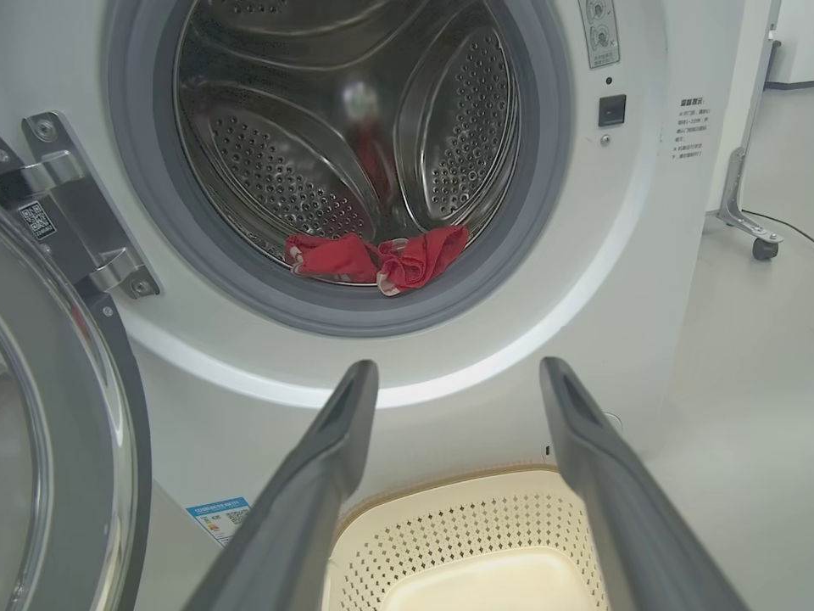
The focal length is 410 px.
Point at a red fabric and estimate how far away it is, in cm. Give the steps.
Position in the image: (415, 257)
Endpoints: (294, 267), (455, 258)
Size in pixels = √((455 − 294)² + (267 − 258)²) = 161 px
Real size ≈ 15.8 cm
Distance from the camera = focal length × real size ÷ size in pixels = 410 × 15.8 ÷ 161 = 40.2 cm
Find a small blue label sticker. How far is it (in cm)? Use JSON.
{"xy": [220, 516], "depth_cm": 45.7}
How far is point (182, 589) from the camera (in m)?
0.506
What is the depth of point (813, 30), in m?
2.354
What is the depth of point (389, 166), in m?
0.625
